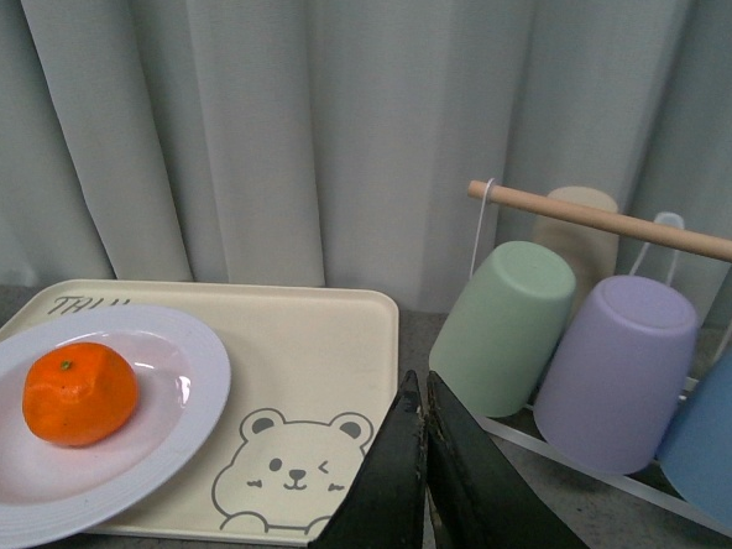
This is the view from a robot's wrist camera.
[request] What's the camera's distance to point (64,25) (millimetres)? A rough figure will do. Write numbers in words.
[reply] three hundred seventy-one millimetres
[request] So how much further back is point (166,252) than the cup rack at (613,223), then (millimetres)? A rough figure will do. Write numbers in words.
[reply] one hundred eighty-six millimetres
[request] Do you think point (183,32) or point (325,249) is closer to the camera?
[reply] point (183,32)
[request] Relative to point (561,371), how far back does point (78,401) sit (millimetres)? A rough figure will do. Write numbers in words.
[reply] forty-nine millimetres
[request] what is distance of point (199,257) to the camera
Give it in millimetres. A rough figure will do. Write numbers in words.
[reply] five hundred forty-four millimetres
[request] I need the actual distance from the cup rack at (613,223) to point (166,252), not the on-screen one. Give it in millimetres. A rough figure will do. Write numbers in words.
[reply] four hundred twenty-eight millimetres
